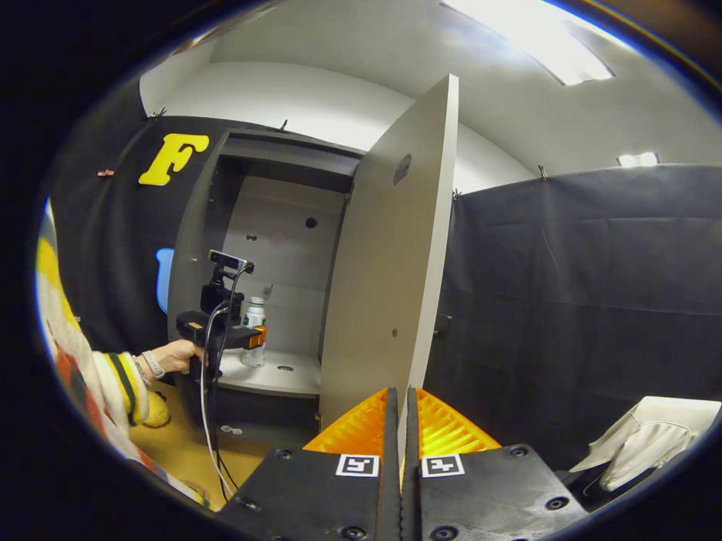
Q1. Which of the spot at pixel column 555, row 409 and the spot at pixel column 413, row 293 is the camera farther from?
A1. spot at pixel column 555, row 409

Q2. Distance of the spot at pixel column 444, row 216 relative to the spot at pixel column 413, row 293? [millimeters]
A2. 65

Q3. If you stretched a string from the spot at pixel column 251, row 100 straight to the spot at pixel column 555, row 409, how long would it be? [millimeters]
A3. 2137

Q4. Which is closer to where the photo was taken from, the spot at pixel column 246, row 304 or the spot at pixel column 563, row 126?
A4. spot at pixel column 246, row 304

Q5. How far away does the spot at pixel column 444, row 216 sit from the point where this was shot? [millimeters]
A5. 162

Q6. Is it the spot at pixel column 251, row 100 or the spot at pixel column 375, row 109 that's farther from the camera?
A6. spot at pixel column 375, row 109

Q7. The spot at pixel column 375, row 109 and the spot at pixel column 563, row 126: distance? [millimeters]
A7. 1471

